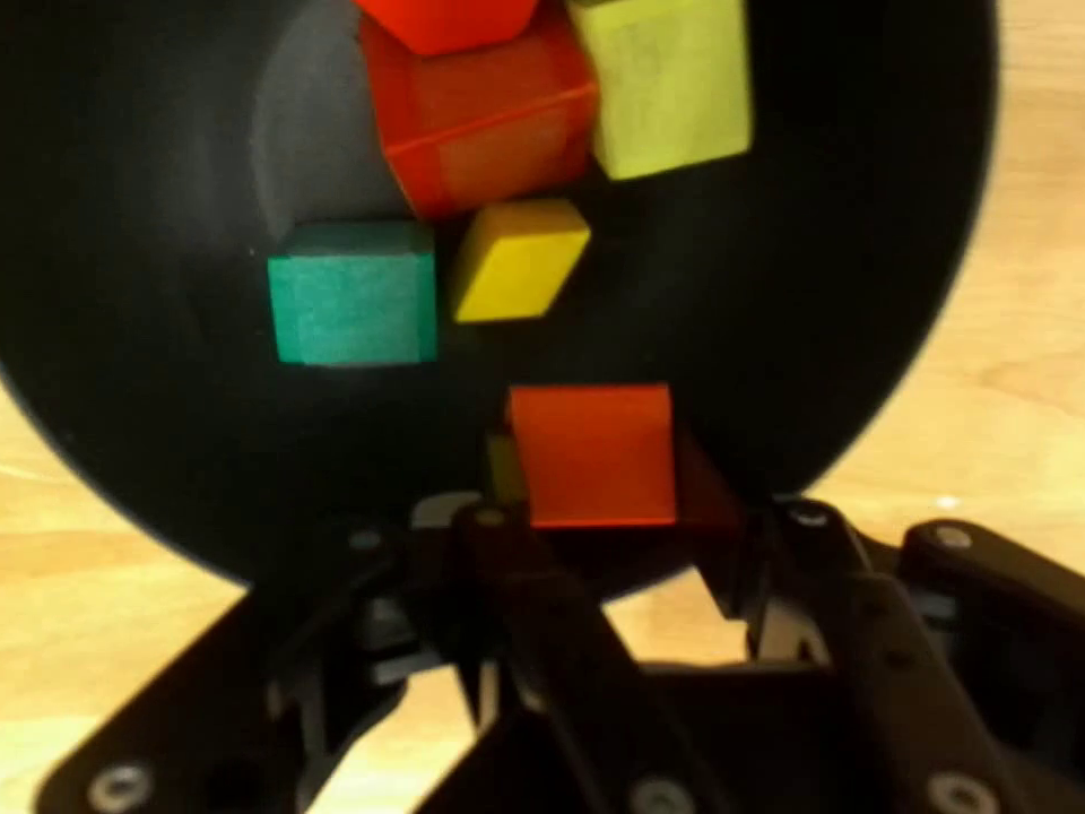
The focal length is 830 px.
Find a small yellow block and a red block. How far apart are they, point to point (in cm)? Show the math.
Small yellow block: pixel (522, 261), depth ≈ 17.2 cm
Red block: pixel (596, 458), depth ≈ 16.1 cm
Offset in the image plane ≈ 4.2 cm
Depth offset = 17.2 − 16.1 = 1.1 cm
Distance = √(offset in the image plane² + depth offset²) = √(4.2² + 1.1²) = 4.3 cm
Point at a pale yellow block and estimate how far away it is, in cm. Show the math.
Position in the image: (676, 92)
Edge pixels: (599, 92), (748, 74)
Apparent size = √((748 − 599)² + (92 − 74)²) = 150 px
True size ≈ 2.6 cm
Distance = focal length × true size ÷ apparent size = 830 × 2.6 ÷ 150 = 14.4 cm
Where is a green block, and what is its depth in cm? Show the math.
Position in the image: (353, 305)
Edge pixels: (269, 297), (436, 291)
Apparent size = √((436 − 269)² + (297 − 291)²) = 167 px
True size ≈ 3.3 cm
Distance = focal length × true size ÷ apparent size = 830 × 3.3 ÷ 167 = 16.4 cm
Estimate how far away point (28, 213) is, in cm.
14.6
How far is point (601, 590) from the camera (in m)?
0.159
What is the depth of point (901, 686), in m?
0.084
